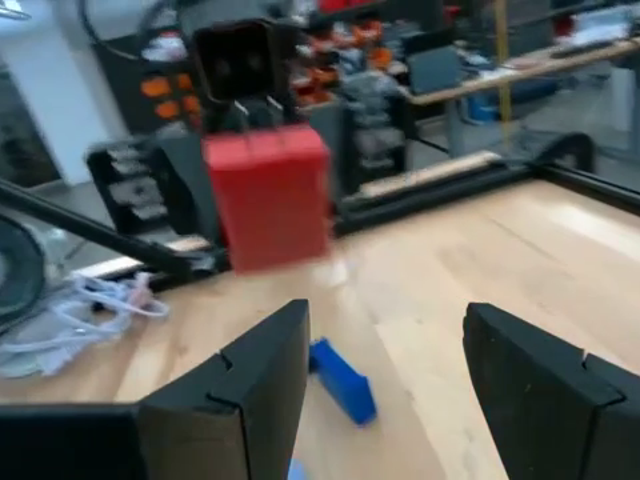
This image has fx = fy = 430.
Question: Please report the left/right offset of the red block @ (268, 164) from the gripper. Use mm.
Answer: 39 to the left

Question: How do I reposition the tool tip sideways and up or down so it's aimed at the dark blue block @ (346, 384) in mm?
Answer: 9 to the left; 132 down

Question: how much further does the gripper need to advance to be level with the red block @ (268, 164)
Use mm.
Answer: 68

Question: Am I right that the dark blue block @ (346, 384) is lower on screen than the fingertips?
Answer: yes

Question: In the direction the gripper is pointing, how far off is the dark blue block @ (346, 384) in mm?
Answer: 135

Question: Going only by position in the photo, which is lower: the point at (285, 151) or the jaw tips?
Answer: the jaw tips

